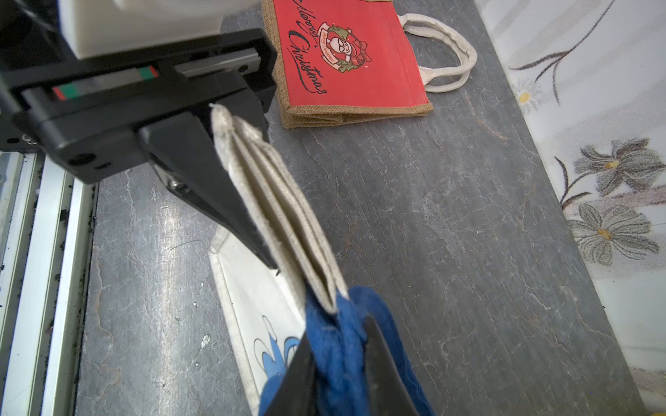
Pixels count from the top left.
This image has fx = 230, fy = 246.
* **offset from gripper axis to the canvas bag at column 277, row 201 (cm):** left 2, up 5
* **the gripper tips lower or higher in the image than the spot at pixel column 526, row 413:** higher
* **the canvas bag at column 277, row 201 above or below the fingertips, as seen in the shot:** above
